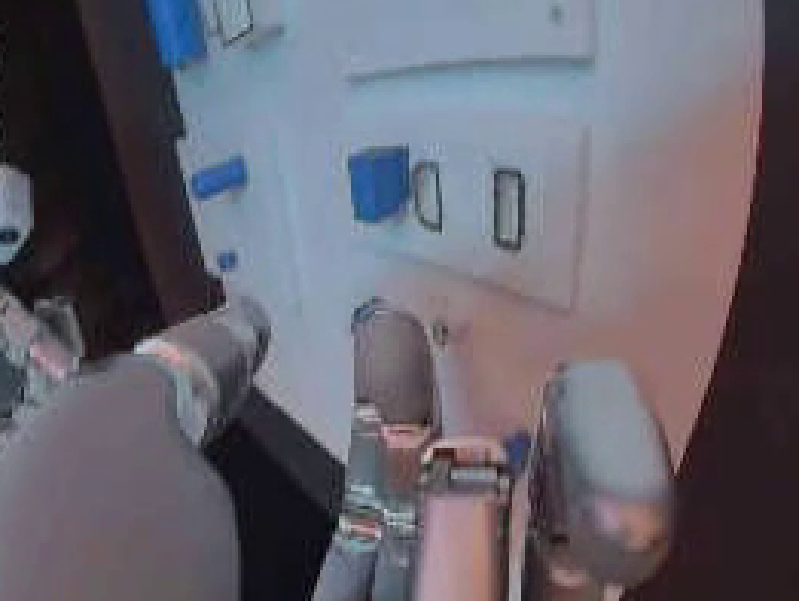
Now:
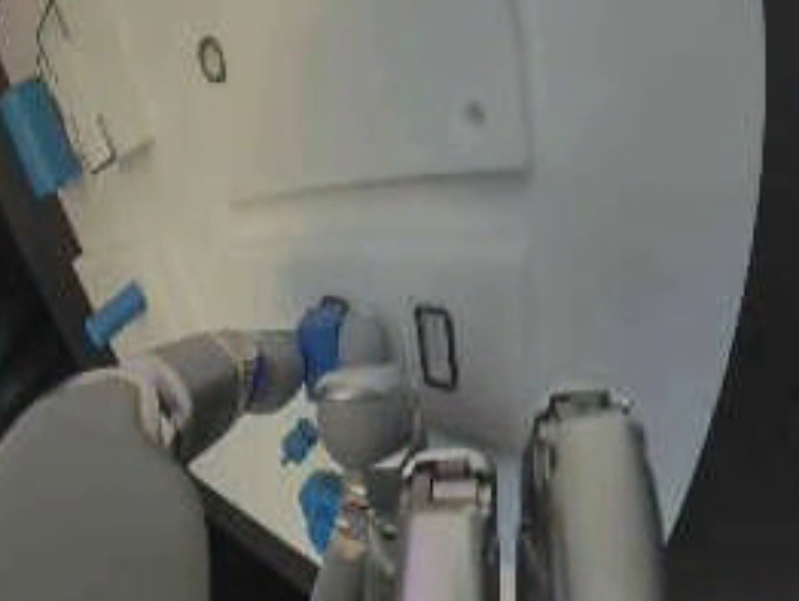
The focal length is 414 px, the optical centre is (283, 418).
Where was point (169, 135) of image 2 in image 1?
[302, 18]
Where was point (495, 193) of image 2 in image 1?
[567, 82]
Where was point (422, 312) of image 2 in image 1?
[501, 174]
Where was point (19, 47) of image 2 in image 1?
out of view
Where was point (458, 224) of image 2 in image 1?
[537, 103]
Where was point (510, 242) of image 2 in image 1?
[576, 121]
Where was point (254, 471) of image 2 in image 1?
[313, 364]
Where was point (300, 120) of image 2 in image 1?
[423, 8]
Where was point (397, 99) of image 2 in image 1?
out of view
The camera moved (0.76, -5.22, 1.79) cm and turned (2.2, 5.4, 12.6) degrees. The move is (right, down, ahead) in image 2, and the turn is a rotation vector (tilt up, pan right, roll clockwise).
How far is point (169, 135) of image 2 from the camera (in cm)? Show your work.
Same point in image 1: (302, 18)
Lens distortion: too large to triangulate
Estimated depth ≈ 15.1 cm
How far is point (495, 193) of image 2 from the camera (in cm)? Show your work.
Same point in image 1: (567, 82)
Lens distortion: too large to triangulate
Estimated depth ≈ 8.6 cm
